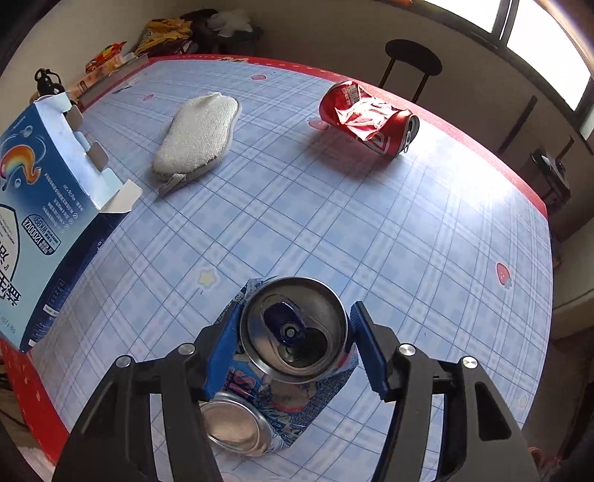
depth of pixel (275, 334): 10.0 cm
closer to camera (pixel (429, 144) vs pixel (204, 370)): pixel (204, 370)
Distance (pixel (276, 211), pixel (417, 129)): 17.9 cm
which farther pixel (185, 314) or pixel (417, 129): pixel (417, 129)
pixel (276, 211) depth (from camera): 18.7 cm
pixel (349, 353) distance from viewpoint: 9.7 cm
